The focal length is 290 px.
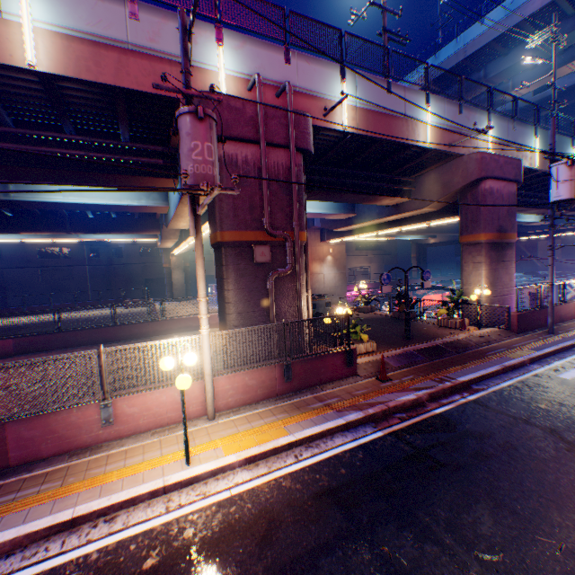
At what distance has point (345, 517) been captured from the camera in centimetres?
463

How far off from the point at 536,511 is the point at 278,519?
4.10 meters

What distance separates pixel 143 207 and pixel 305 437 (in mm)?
15905

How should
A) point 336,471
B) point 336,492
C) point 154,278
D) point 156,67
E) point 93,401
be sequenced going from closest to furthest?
point 336,492, point 336,471, point 93,401, point 156,67, point 154,278

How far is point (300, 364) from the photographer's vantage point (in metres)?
8.85

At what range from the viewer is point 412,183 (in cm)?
1822

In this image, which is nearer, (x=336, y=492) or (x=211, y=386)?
(x=336, y=492)

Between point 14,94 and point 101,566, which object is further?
point 14,94

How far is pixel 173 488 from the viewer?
5328 millimetres

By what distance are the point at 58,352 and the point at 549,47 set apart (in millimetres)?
45940

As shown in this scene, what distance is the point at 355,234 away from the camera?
25719 millimetres

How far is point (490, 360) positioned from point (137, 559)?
1175 cm

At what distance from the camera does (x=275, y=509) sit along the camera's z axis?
15.9 ft

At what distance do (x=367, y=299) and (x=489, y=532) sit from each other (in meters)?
18.1

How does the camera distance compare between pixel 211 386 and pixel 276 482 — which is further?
pixel 211 386

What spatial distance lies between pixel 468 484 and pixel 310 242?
26603 millimetres

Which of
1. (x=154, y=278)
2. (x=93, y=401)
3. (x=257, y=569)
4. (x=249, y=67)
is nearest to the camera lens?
(x=257, y=569)

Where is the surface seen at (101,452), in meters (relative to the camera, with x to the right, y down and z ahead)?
(-4.07, 3.62, 6.31)

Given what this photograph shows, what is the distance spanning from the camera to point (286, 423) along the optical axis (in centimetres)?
710

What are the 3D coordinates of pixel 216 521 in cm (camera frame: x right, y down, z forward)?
(-115, 380, 467)

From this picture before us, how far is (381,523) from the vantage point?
448 centimetres

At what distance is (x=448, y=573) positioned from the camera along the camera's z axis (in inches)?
146

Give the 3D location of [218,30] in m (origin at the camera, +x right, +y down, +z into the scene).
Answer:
(-2.26, -8.47, 9.46)
